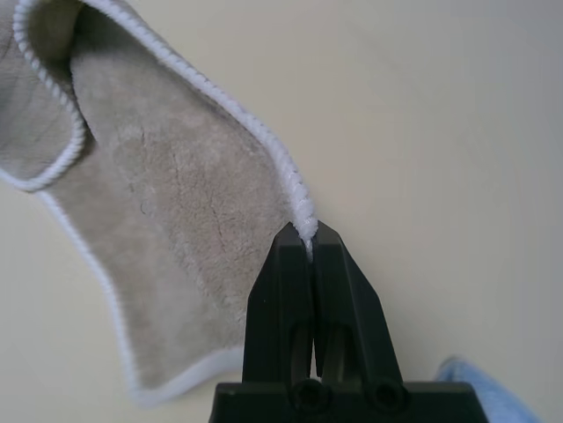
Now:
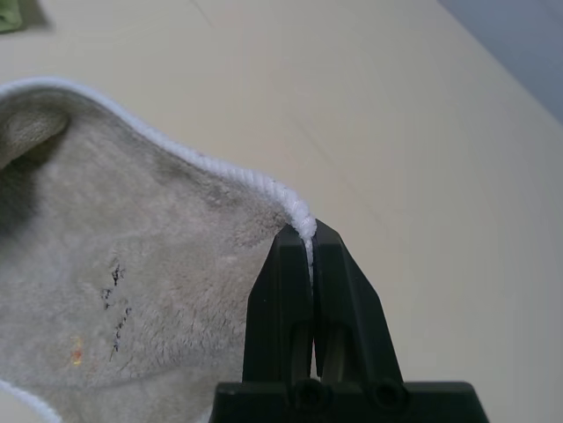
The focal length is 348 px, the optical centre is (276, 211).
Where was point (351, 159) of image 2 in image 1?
[428, 63]
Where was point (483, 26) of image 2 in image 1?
out of view
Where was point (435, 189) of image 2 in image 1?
[530, 92]
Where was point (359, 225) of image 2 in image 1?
[437, 133]
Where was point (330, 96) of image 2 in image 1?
out of view
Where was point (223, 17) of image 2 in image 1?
out of view
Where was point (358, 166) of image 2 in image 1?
[436, 70]
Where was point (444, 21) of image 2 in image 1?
out of view
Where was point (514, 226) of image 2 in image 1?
out of view
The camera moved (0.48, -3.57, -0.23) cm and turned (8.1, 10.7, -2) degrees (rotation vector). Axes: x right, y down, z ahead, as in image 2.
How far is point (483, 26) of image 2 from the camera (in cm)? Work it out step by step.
Match in image 1: out of view, so can't triangulate
Depth ≈ 64.4 cm
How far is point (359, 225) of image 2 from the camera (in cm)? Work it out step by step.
Match in image 1: (437, 133)
Lens distortion: small
Without the rotation = (437, 133) rotated by (-8.1, -10.7, 2) degrees = (363, 191)
Parallax in y = 191 - 225 = -34 px
Pixels from centre = 191 - 211 = -20 px
Depth = (focal length * move down - pixels from centre * move ahead) / parallax = (348 * (-3.57) - (-20) * (-0.23)) / (-34) = (-1242.36 - 4.6) / (-34) = -1246.96 / (-34) = 36.7 cm
